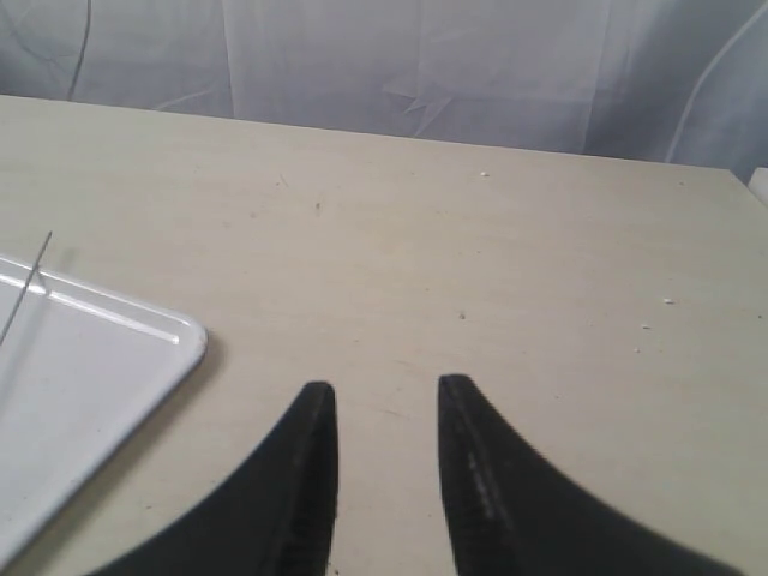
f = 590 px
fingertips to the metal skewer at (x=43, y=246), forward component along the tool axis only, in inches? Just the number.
13.6

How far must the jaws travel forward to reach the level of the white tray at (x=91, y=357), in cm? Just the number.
22.0

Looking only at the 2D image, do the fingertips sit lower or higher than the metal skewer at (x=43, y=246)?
lower

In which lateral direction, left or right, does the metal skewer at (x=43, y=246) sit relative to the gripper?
left

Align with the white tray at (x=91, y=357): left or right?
left

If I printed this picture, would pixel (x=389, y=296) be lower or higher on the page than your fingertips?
higher

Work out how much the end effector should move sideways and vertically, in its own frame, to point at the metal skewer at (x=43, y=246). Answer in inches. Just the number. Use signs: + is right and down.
[-10.3, 3.0]

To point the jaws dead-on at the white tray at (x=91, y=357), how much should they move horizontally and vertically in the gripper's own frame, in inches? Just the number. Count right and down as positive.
[-6.9, 4.1]

